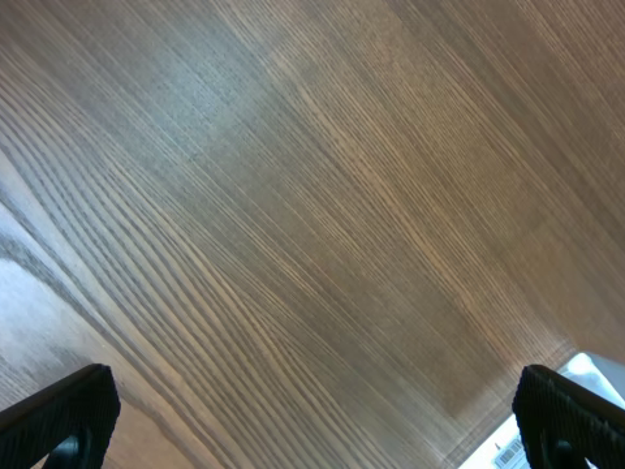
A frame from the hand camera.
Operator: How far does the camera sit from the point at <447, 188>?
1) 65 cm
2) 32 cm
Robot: 2
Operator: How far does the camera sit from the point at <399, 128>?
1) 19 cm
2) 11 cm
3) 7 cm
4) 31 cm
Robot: 4
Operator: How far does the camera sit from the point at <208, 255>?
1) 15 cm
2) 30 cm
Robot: 2
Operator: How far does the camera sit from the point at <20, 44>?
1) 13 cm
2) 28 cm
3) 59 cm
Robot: 2
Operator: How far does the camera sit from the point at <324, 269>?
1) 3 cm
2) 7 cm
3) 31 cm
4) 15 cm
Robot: 3
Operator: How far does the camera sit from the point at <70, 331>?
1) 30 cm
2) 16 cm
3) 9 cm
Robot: 1
